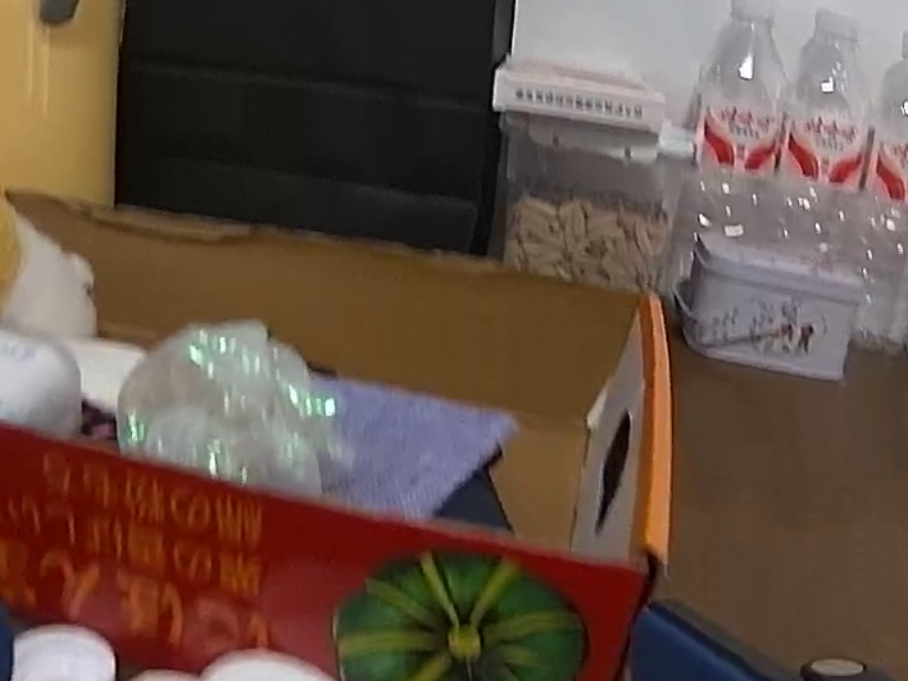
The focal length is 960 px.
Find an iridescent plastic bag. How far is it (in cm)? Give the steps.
Position in the image: (227, 402)
Opposite edges: (134, 371), (336, 428)
Size in pixels = √((336 - 134)² + (428 - 371)²) = 210 px
Actual size ≈ 5.9 cm
Depth = focal length × actual size / size in pixels = 960 × 5.9 / 210 = 27.0 cm
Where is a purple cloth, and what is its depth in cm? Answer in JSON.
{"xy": [420, 448], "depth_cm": 30.9}
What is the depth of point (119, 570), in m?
0.235
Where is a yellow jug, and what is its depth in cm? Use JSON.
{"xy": [5, 1], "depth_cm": 47.5}
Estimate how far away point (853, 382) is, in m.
0.530
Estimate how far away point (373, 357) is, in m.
0.442
